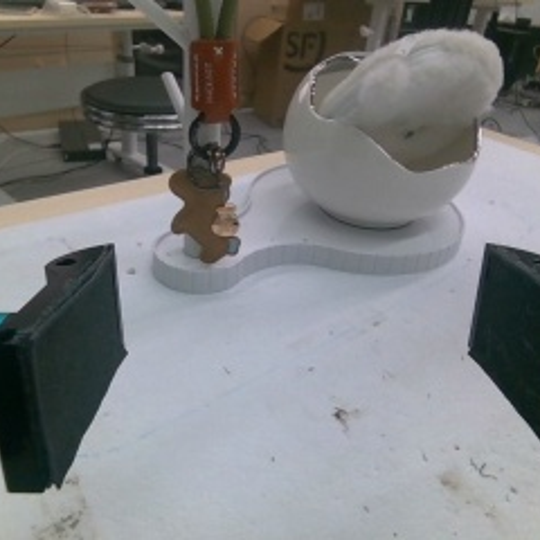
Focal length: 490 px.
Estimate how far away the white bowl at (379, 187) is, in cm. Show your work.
Actual span ≈ 12.3 cm
Opposite edges: (292, 103), (451, 197)
Span in the image = √((451 − 292)² + (197 − 103)²) = 185 px
Distance = focal length × actual span ÷ span in the image = 490 × 12.3 ÷ 185 = 32.6 cm
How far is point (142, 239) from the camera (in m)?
0.339
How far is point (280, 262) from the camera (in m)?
0.325
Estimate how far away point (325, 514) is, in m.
0.182
